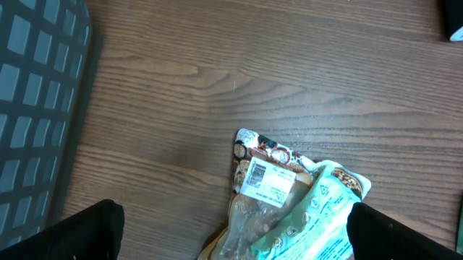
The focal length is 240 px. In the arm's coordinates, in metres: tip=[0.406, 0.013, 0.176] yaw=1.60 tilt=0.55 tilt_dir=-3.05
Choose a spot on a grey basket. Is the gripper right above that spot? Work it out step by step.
Grey basket: at (45, 25)
Going straight down, the gripper lands at: (237, 176)
Offset right in the image ~ -0.155 m
Offset up in the image ~ 0.127 m
Image right, in the arm's axes = (cos(yaw), sin(yaw)) = (cos(1.60), sin(1.60)) = (-0.029, 1.000)
Image up, in the arm's axes = (-sin(yaw), cos(yaw)) = (-1.000, -0.029)
Move = offset right * image right + offset up * image up = -0.155 * (-0.029, 1.000) + 0.127 * (-1.000, -0.029) = (-0.123, -0.159) m
New position = tip + move = (0.406, 0.013) + (-0.123, -0.159) = (0.283, -0.146) m
Distance to move = sqrt((-0.123)**2 + (-0.159)**2) = 0.201 m
Lined up (within 0.02 m)? 0.201 >= 0.02, so no
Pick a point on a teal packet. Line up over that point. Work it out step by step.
Teal packet: at (307, 237)
Going straight down, the gripper lands at: (237, 176)
Offset right in the image ~ 0.067 m
Offset up in the image ~ -0.055 m
Image right, in the arm's axes = (cos(yaw), sin(yaw)) = (cos(1.60), sin(1.60)) = (-0.029, 1.000)
Image up, in the arm's axes = (-sin(yaw), cos(yaw)) = (-1.000, -0.029)
Move = offset right * image right + offset up * image up = 0.067 * (-0.029, 1.000) + (-0.055) * (-1.000, -0.029) = (0.053, 0.069) m
New position = tip + move = (0.406, 0.013) + (0.053, 0.069) = (0.459, 0.082) m
Distance to move = sqrt(0.053**2 + 0.069**2) = 0.087 m
Lined up before moving (within 0.02 m)? 0.087 >= 0.02, so no
